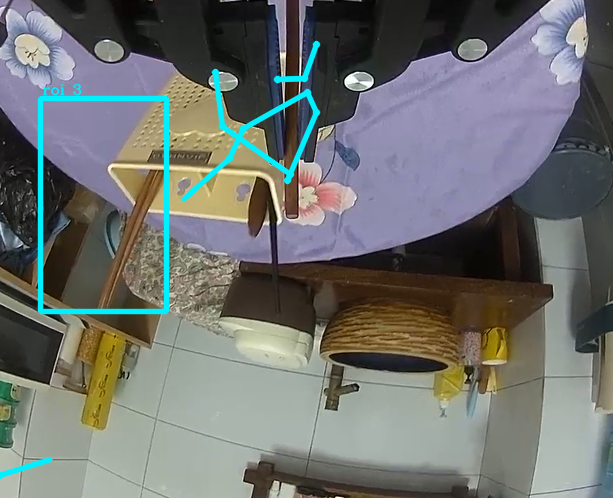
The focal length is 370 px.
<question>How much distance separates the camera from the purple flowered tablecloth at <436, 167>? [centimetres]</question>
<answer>The distance between the lens and the purple flowered tablecloth at <436, 167> is 42.0 cm.</answer>
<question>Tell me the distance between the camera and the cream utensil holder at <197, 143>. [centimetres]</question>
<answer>The cream utensil holder at <197, 143> lies at roughly 26.3 cm from the camera.</answer>
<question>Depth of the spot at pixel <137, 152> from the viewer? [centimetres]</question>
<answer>Along the camera's viewing axis, the spot at pixel <137, 152> is 26.3 cm out.</answer>
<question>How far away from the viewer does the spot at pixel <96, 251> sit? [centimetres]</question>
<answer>The camera's distance to the spot at pixel <96, 251> comes out to 122.5 cm.</answer>
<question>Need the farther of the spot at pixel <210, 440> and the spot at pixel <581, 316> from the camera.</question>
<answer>Between the spot at pixel <210, 440> and the spot at pixel <581, 316>, the object deeper in the scene is the spot at pixel <210, 440>.</answer>
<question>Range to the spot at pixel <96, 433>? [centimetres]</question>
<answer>The picture puts the spot at pixel <96, 433> at a depth of 118.8 cm.</answer>
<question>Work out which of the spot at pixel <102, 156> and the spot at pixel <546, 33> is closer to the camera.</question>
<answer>For the spot at pixel <102, 156> versus the spot at pixel <546, 33>, closer to the camera is the spot at pixel <546, 33>.</answer>
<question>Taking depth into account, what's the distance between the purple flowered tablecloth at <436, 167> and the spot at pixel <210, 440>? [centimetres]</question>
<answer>The purple flowered tablecloth at <436, 167> and the spot at pixel <210, 440> are 117.4 cm apart.</answer>
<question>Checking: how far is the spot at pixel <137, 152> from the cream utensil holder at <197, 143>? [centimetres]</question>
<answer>The actual distance between the spot at pixel <137, 152> and the cream utensil holder at <197, 143> is close to 5.2 cm.</answer>
